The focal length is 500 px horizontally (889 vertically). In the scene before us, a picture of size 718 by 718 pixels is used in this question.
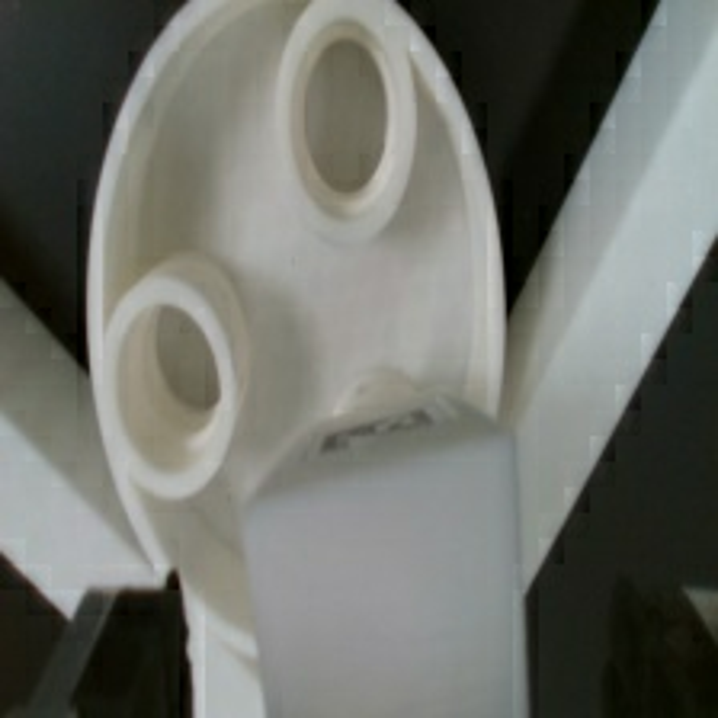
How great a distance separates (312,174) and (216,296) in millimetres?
30

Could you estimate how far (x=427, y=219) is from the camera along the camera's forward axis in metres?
0.140

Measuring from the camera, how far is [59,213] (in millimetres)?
146

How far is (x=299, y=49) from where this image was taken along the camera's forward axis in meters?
0.115

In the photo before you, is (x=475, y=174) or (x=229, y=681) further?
(x=229, y=681)

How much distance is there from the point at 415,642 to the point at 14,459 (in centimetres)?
11.1

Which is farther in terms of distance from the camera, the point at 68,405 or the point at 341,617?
the point at 68,405

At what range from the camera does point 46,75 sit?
0.140 meters

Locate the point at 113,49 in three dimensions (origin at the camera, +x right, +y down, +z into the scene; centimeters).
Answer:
(-6.8, -4.7, 13.9)

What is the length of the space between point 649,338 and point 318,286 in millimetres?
85

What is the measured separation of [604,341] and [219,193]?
10.1cm

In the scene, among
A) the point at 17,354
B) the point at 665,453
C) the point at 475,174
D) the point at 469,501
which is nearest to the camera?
the point at 469,501

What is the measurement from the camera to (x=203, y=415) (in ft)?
0.474

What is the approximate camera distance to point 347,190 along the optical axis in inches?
5.50

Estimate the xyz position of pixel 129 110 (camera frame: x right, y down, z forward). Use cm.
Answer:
(-5.1, -3.0, 11.2)

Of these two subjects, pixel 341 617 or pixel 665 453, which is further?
pixel 665 453

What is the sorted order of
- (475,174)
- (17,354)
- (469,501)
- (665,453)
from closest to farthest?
(469,501), (475,174), (17,354), (665,453)

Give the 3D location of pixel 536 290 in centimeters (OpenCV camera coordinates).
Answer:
(4.9, -1.0, 14.3)

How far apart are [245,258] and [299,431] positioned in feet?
0.106

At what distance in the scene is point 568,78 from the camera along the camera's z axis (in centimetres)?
14.3

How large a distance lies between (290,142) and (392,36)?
0.027 meters

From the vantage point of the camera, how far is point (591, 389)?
4.97 inches

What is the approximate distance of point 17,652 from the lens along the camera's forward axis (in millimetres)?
170
